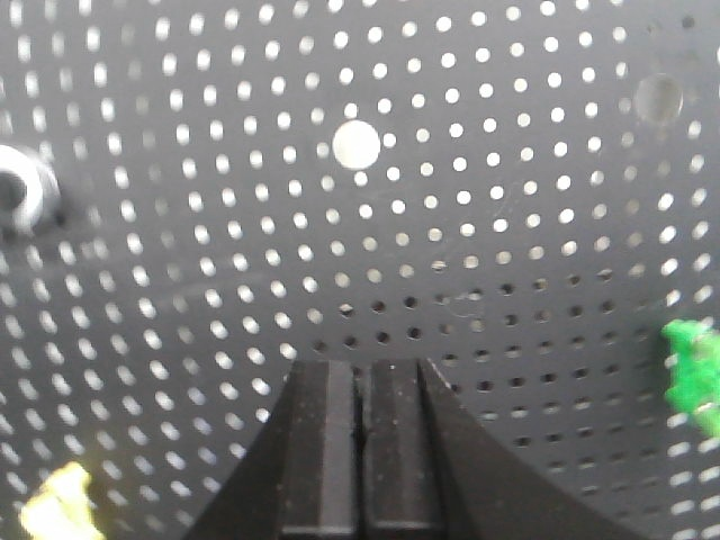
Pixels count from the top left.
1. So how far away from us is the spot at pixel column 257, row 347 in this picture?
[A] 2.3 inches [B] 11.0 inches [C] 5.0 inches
B
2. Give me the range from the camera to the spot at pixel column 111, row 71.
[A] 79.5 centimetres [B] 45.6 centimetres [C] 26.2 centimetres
C
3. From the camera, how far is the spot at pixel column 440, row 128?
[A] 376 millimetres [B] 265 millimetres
B
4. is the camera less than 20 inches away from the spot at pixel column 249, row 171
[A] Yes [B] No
A
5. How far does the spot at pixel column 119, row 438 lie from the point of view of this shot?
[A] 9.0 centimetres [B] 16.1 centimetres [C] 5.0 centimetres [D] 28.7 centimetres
D
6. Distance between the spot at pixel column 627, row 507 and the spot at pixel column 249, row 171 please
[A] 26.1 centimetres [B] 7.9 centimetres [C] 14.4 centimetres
A
